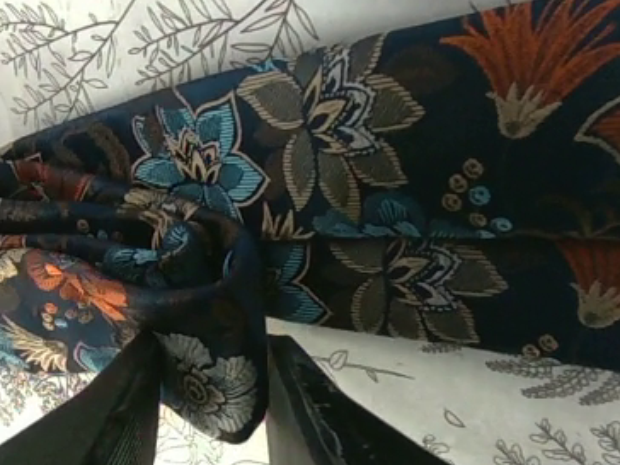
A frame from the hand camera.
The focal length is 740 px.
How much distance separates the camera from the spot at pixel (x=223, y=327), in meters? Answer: approximately 0.126 m
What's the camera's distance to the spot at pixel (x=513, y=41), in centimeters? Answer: approximately 9.7 cm
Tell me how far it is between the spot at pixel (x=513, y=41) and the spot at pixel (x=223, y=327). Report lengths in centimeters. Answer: approximately 6.4 cm
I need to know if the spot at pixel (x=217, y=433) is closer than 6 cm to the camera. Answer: no
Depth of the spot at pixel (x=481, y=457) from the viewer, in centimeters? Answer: approximately 14.0 cm
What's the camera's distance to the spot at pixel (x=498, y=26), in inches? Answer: approximately 3.9 in
